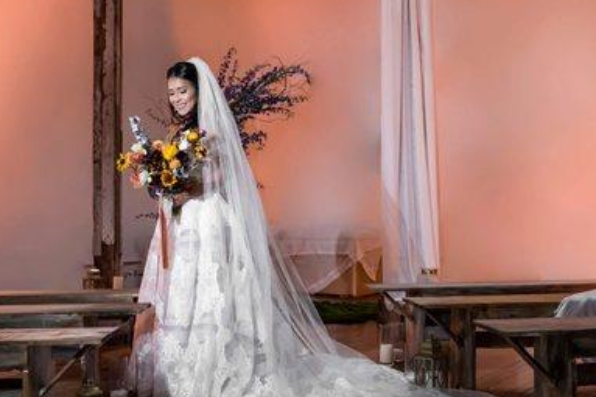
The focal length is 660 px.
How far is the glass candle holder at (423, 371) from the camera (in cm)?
318.0
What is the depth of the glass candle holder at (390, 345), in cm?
414.5
